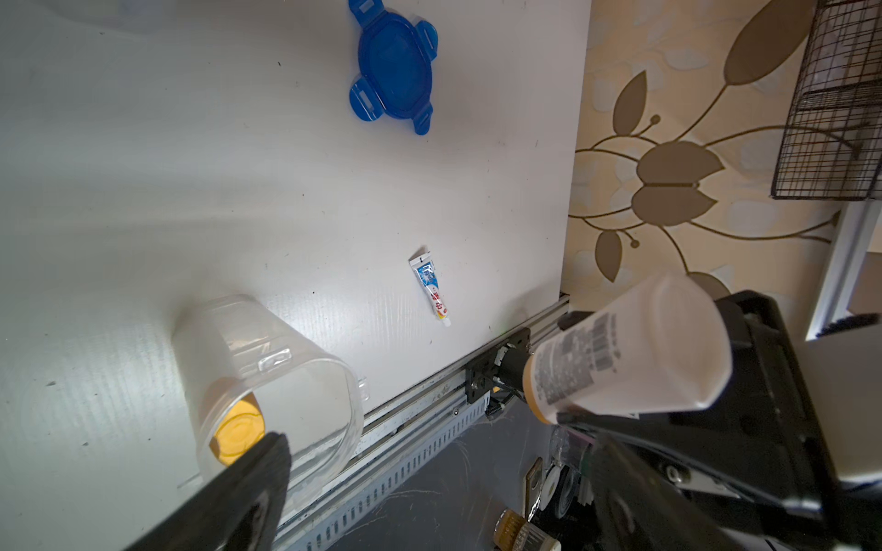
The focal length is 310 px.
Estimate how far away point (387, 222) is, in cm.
33.4
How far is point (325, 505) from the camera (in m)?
0.336
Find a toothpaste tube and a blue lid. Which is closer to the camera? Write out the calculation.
Toothpaste tube: at (424, 268), depth ≈ 38.1 cm
Blue lid: at (396, 47), depth ≈ 29.7 cm
Compare the depths: 29.7 < 38.1
Answer: blue lid
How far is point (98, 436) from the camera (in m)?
0.200
